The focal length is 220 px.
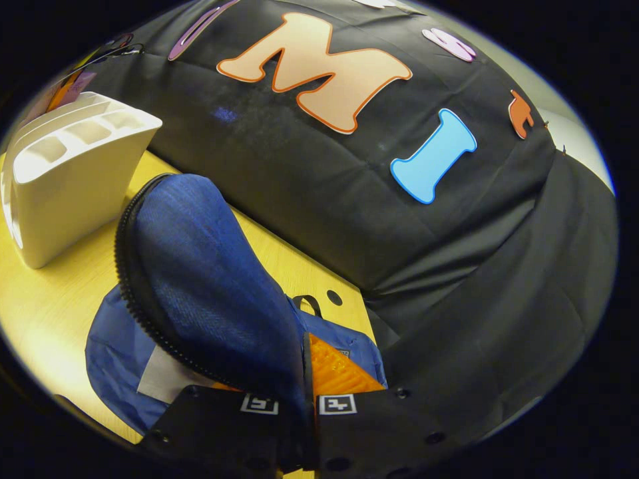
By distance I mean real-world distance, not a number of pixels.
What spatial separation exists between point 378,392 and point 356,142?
1.514 ft

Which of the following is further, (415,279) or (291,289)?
(415,279)

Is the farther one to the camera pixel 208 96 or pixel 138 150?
pixel 208 96

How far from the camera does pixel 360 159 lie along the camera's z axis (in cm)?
42.6

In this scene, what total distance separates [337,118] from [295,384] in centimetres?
47.3

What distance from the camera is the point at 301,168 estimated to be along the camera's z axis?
43.7 centimetres

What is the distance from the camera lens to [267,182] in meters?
0.452

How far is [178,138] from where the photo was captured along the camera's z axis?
0.375 meters

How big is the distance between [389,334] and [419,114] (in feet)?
2.592

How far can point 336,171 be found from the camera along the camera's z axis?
440 mm

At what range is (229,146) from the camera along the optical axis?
399 mm

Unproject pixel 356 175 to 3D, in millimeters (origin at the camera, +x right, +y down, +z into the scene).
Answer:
(83, -158, 445)

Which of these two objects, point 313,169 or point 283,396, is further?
point 313,169

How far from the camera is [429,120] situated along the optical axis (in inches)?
14.65

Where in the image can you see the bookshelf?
(68, 173)

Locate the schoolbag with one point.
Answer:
[121, 359]

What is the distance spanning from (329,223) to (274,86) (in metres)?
0.382

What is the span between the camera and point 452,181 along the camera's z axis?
44.9 cm

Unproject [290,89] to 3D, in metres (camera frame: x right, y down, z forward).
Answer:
(-0.051, -0.356, 0.335)
